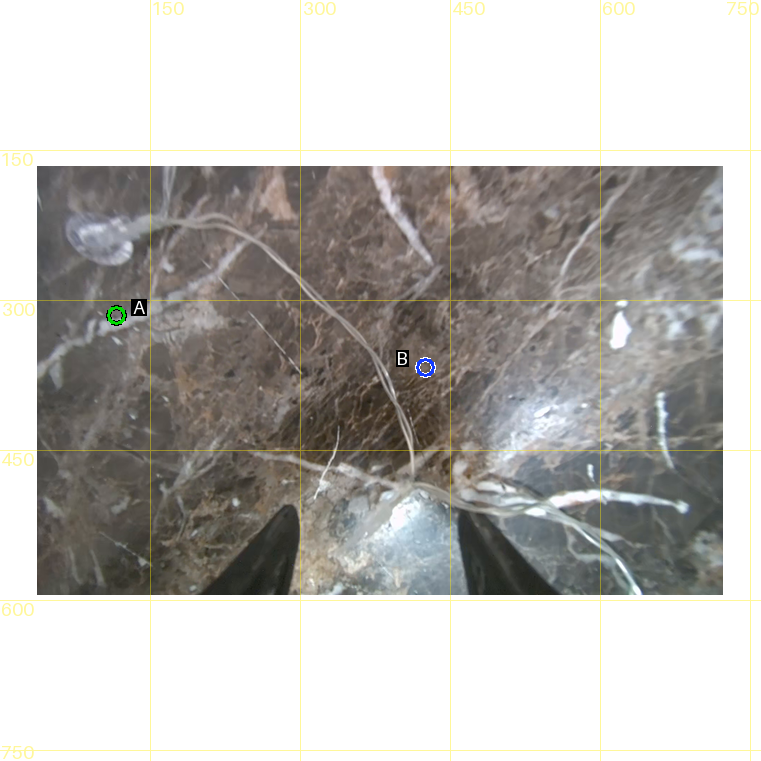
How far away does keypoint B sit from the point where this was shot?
9 cm
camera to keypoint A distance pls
11 cm
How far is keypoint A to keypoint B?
14 cm
